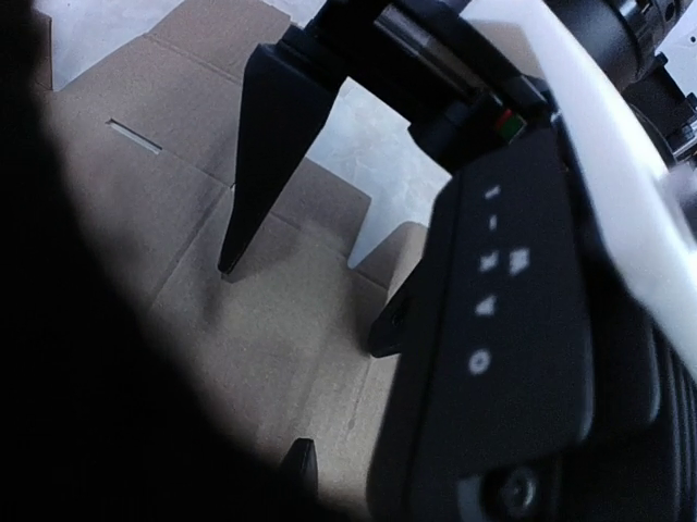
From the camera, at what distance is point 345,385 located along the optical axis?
0.467 ft

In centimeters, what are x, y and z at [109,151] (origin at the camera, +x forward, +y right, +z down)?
(13.6, -10.1, -4.6)

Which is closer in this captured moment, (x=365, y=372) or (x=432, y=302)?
(x=432, y=302)

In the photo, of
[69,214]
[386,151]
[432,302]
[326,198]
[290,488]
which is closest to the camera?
[432,302]

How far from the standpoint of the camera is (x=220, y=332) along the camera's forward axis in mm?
130

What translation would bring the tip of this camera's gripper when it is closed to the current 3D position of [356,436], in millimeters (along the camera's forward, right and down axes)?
(41, 1, 15)

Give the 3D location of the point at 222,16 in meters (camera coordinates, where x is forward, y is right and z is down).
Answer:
(0.203, -0.082, -0.157)

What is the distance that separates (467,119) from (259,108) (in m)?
0.045

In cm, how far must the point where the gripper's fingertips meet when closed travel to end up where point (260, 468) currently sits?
4.2

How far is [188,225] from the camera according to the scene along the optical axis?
0.140 m

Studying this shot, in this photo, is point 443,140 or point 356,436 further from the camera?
point 356,436

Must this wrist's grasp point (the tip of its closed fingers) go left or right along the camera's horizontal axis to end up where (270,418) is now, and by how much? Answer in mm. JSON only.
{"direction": "left", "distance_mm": 29}

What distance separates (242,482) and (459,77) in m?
0.133

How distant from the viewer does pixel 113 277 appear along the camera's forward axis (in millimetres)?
119

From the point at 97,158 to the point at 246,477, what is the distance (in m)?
0.136

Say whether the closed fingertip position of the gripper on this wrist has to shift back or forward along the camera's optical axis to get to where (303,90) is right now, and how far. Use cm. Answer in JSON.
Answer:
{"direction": "back", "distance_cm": 2.1}

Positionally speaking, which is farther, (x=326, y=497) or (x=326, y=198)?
(x=326, y=198)

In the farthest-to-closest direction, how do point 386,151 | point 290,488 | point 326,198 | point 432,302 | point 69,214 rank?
point 386,151, point 326,198, point 69,214, point 290,488, point 432,302

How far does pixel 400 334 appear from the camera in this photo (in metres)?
0.133

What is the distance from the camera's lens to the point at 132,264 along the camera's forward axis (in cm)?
12.4

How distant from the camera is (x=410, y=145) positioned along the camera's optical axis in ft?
0.738

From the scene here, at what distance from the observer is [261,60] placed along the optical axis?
0.230ft

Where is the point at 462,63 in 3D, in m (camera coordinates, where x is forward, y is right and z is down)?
(0.073, 0.024, -0.043)

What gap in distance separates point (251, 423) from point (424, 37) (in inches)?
4.90

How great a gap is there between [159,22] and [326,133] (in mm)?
127

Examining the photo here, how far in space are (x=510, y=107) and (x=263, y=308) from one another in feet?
0.353

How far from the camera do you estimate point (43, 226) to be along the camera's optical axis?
11.1 centimetres
